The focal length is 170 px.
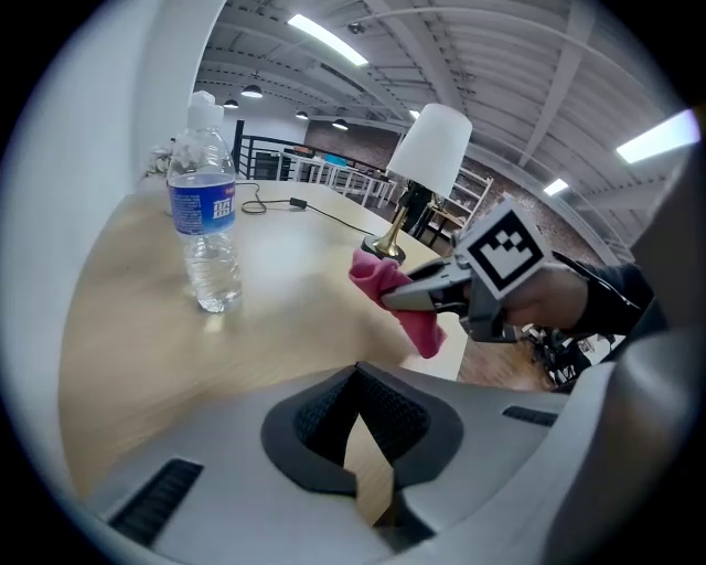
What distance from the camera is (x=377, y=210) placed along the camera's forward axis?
4.076 m

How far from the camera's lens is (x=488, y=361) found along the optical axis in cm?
130.5

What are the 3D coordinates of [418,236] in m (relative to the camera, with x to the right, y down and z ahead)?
(1.336, -0.883, 3.267)

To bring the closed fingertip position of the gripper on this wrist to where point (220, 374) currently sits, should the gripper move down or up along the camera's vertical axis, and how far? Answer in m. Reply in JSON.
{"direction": "down", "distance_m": 0.051}

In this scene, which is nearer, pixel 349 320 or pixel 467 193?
pixel 349 320

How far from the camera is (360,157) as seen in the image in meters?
4.857

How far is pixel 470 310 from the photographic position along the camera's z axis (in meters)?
0.145

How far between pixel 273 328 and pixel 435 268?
23.7 centimetres

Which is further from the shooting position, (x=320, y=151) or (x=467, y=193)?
(x=467, y=193)

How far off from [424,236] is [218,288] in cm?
407.7

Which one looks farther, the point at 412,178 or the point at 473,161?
the point at 473,161

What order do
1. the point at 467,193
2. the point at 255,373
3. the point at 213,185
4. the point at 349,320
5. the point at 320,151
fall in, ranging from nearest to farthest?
the point at 213,185
the point at 255,373
the point at 349,320
the point at 320,151
the point at 467,193

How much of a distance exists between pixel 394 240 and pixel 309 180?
4015 millimetres

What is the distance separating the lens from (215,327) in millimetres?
171

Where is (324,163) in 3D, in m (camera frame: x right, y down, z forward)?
(-0.567, -2.233, 2.814)

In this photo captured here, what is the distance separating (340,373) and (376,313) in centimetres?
19.8

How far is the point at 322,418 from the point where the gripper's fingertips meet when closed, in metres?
0.051

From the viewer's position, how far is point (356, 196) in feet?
14.215

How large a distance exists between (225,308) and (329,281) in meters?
0.179

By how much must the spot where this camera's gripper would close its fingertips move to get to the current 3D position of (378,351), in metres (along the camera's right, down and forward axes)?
(0.028, 0.053, 0.120)

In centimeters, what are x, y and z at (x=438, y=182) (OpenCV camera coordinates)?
(16.7, -19.1, 28.2)

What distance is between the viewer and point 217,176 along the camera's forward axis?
0.102 m

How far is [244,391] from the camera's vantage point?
5.35 inches

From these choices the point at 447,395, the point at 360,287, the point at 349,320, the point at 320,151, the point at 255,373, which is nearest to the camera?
the point at 447,395

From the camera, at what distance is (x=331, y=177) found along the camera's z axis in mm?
3281

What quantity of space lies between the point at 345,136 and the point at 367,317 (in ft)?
21.898

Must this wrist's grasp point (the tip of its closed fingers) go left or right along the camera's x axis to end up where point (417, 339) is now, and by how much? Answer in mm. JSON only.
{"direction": "right", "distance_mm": 74}
